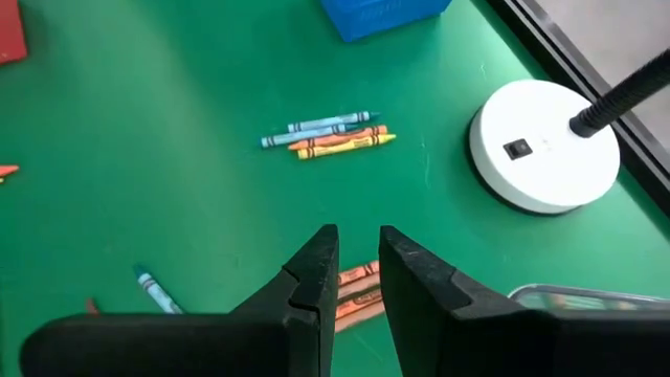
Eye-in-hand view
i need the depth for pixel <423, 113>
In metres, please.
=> It's about 0.333 metres away.
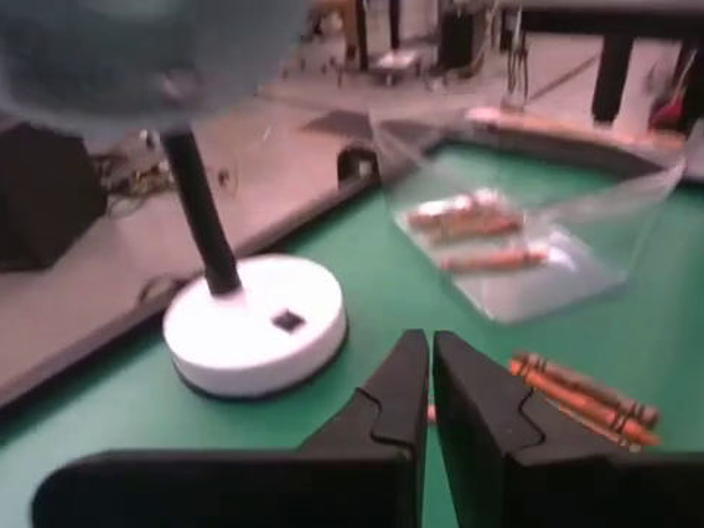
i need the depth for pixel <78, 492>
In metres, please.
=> It's about 0.037 metres away.
